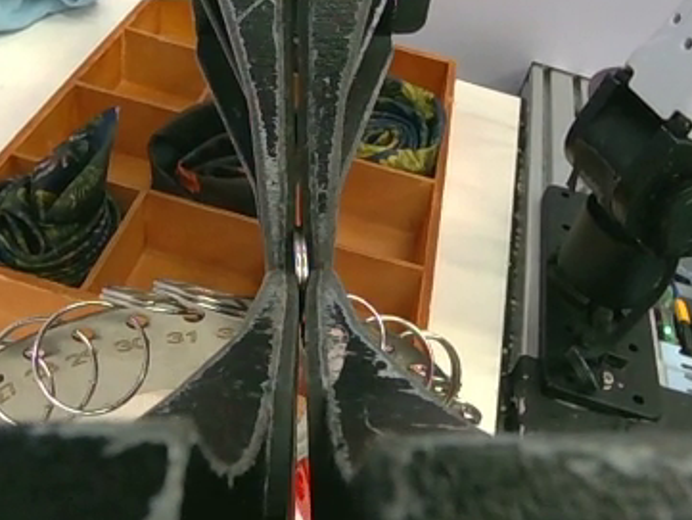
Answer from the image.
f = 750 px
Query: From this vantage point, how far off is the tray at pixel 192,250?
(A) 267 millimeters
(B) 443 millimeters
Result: B
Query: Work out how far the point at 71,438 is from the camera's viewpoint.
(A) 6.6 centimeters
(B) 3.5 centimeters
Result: B
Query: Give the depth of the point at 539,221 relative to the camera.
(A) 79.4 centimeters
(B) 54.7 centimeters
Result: B
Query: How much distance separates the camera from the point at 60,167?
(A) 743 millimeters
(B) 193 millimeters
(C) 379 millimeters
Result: C
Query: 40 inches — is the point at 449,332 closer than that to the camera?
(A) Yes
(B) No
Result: A
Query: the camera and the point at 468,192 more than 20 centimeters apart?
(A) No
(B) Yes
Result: B
